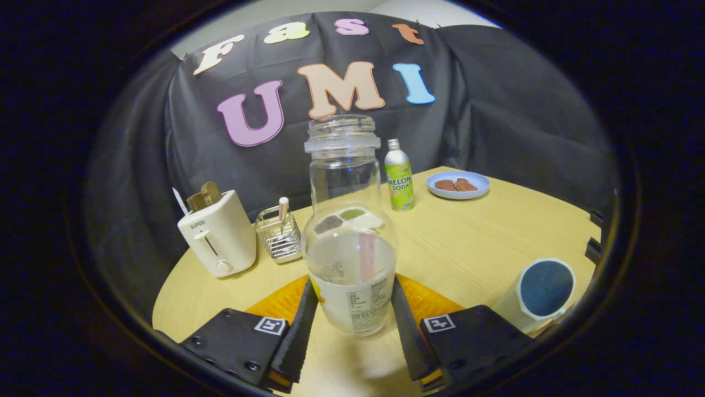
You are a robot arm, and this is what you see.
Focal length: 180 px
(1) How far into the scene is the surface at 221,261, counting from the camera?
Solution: about 26.2 centimetres
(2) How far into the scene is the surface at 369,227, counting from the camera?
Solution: about 9.5 centimetres
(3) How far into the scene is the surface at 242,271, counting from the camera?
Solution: about 30.4 centimetres
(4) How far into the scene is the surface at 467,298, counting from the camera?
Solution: about 17.7 centimetres
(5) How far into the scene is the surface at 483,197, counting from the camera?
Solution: about 40.7 centimetres
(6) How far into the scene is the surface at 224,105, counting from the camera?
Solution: about 47.7 centimetres
